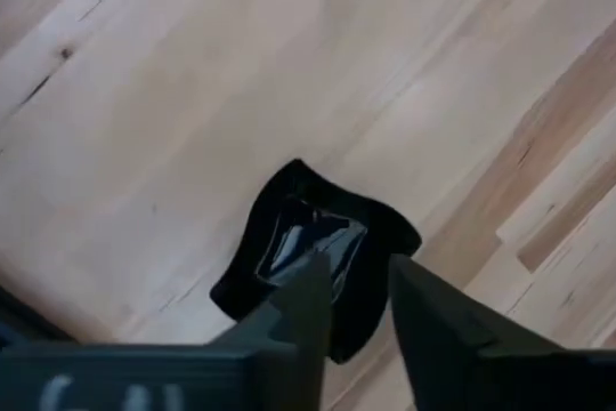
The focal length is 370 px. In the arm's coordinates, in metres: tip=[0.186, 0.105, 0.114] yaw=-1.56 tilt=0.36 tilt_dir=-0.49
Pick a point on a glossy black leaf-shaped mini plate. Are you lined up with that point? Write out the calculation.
Glossy black leaf-shaped mini plate: pixel (311, 218)
Going straight down, the gripper lands at: (324, 239)
Offset right in the image ≈ -0.007 m
Offset up in the image ≈ 0.011 m
Image right, in the arm's axes = (cos(yaw), sin(yaw)) = (cos(-1.56), sin(-1.56)) = (0.011, -1.000)
Image up, in the arm's axes = (-sin(yaw), cos(yaw)) = (1.000, 0.011)
Move = offset right * image right + offset up * image up = -0.007 * (0.011, -1.000) + 0.011 * (1.000, 0.011) = (0.011, 0.007) m
New position = tip + move = (0.186, 0.105) + (0.011, 0.007) = (0.197, 0.112) m
Length of the move = sqrt(0.011^2 + 0.007^2) = 0.013 m
Lined up (within 0.02 m)? 0.013 < 0.02, so yes
